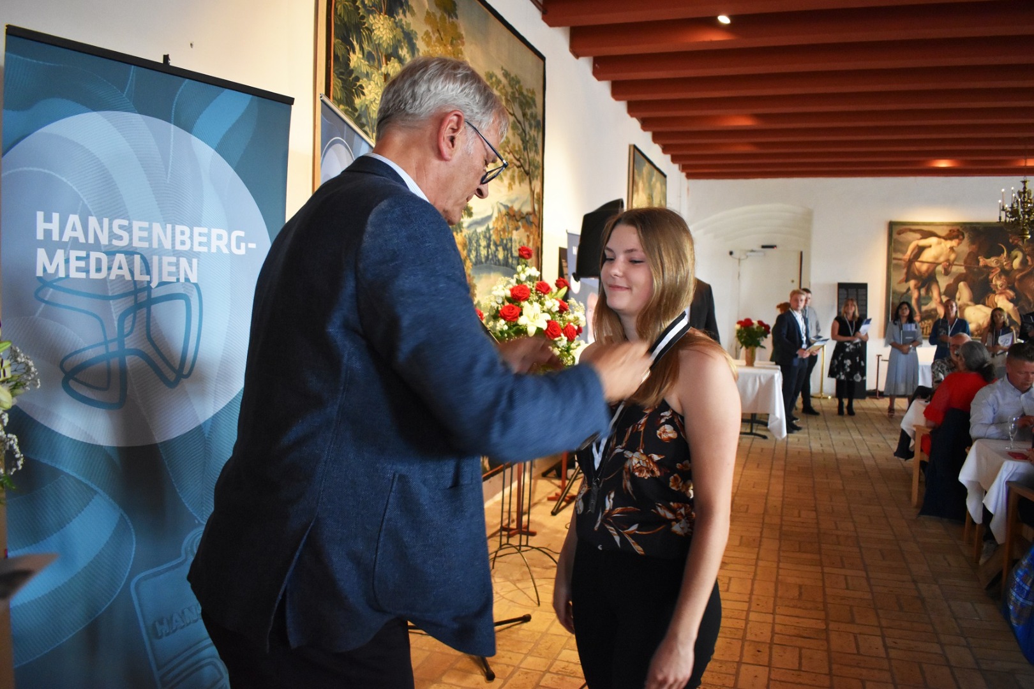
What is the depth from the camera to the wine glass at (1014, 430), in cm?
417.6
